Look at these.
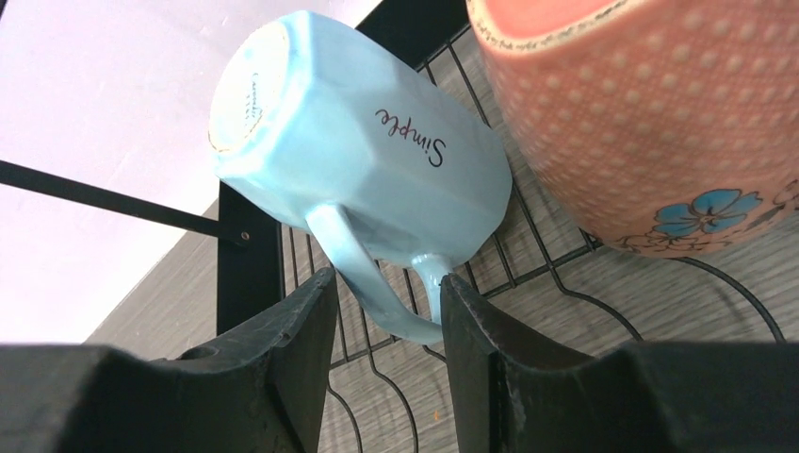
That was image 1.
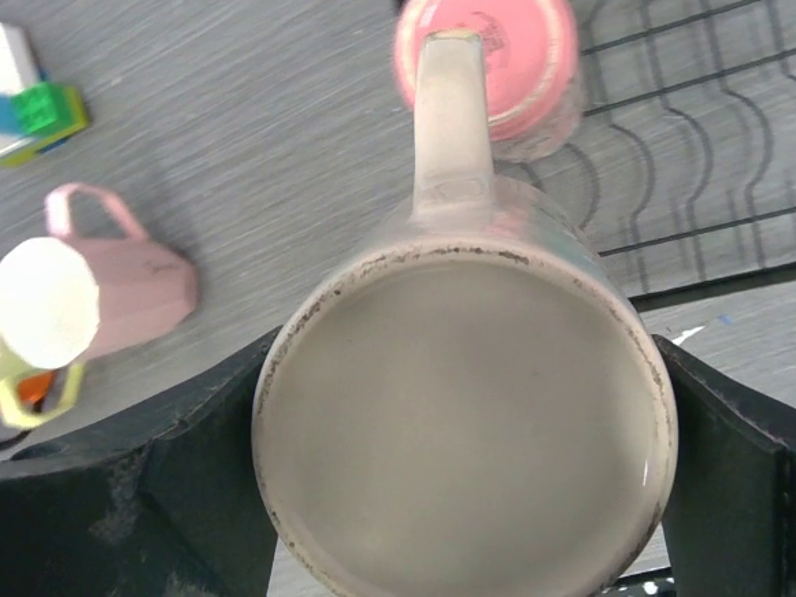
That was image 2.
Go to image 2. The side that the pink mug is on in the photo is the left.
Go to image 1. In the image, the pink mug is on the right.
